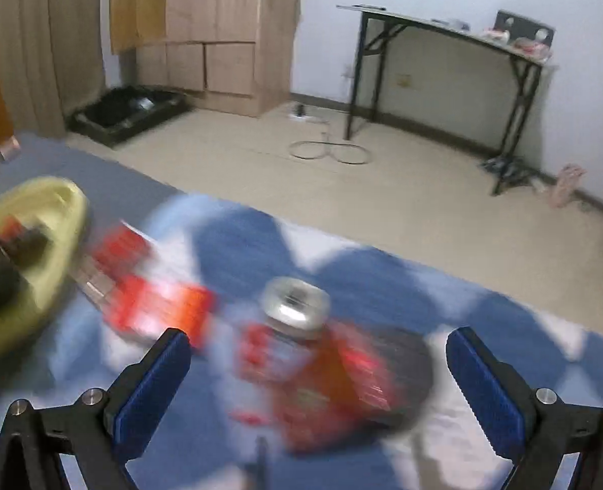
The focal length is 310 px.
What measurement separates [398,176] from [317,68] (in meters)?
0.976

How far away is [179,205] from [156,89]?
1821 mm

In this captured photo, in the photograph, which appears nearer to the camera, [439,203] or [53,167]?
[53,167]

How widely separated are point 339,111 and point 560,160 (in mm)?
1473

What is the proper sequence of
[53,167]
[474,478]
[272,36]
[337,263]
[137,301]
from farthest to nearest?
[272,36] → [53,167] → [337,263] → [137,301] → [474,478]

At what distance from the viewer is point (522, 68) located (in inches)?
45.30

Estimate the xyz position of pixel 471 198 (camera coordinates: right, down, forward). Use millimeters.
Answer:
(783, -214, 1288)

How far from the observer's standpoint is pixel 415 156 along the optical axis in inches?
59.56

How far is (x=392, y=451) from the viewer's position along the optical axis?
19.1 centimetres

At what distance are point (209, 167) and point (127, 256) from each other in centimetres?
111.7

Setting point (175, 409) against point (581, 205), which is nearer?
point (175, 409)

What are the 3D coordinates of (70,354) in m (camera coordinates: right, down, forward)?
(-0.228, 0.108, 0.232)

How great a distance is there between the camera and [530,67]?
3.637 feet

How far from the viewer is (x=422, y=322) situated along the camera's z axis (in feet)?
0.905

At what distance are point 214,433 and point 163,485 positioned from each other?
0.063 m

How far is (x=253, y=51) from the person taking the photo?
1448mm

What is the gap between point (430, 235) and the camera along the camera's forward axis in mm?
1087

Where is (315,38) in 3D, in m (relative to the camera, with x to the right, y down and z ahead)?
(0.072, -1.279, 1.640)

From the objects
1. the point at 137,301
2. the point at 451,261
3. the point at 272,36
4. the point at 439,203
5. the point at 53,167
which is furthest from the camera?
the point at 272,36

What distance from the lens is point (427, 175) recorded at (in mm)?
1389

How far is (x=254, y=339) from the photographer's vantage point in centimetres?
25.2

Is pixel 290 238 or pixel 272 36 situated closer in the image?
pixel 290 238

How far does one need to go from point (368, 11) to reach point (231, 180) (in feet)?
3.208
